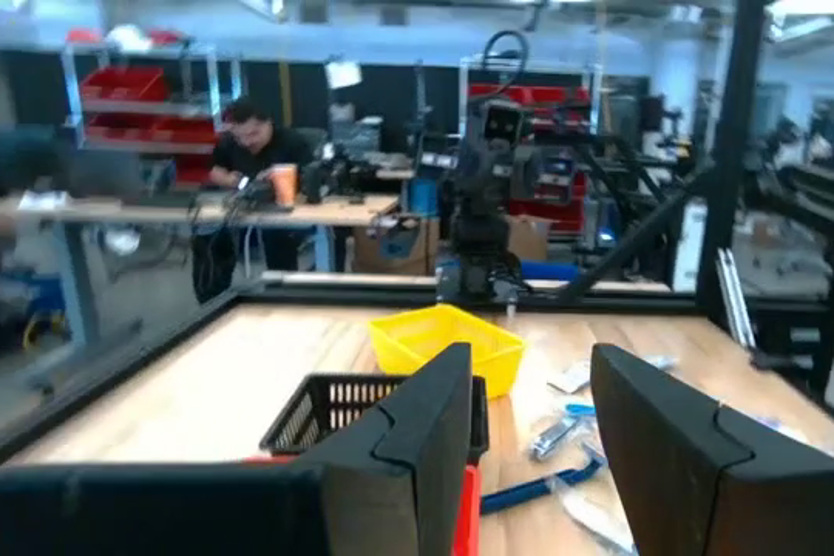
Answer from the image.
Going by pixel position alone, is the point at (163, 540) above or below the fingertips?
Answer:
In the shot, the point at (163, 540) is below the fingertips.
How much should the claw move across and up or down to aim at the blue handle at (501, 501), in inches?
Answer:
Depth aside, aligning with the blue handle at (501, 501) needs a move of 0.1 inches left and 8.3 inches down.
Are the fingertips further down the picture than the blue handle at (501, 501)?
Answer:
No.
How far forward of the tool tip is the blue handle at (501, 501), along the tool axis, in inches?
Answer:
Ignoring sideways offset, the blue handle at (501, 501) is ahead of the fingertips along the approach axis by 7.2 inches.
